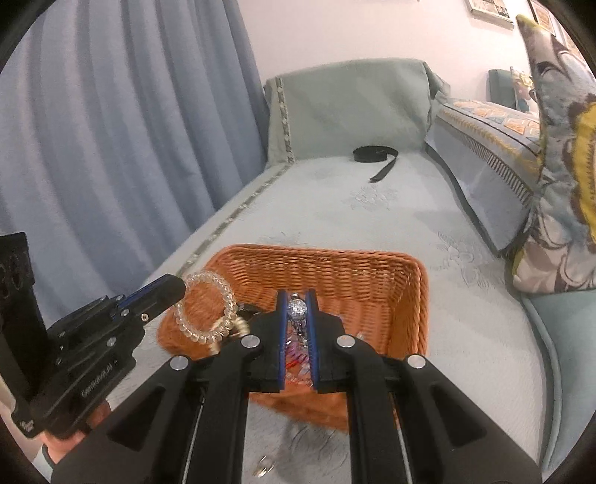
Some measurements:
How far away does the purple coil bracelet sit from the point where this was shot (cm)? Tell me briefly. I don't see any purple coil bracelet in this image.
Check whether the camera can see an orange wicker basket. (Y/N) Y
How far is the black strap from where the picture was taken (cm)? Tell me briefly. From the viewpoint of this photo, the black strap is 80.3 centimeters away.
